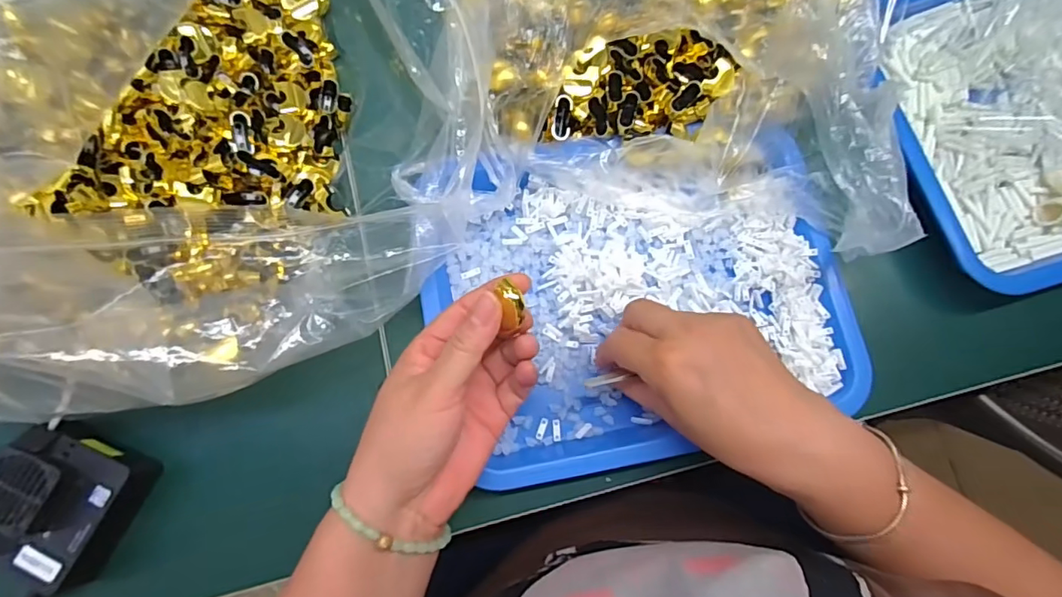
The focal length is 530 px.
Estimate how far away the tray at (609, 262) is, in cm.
36.4
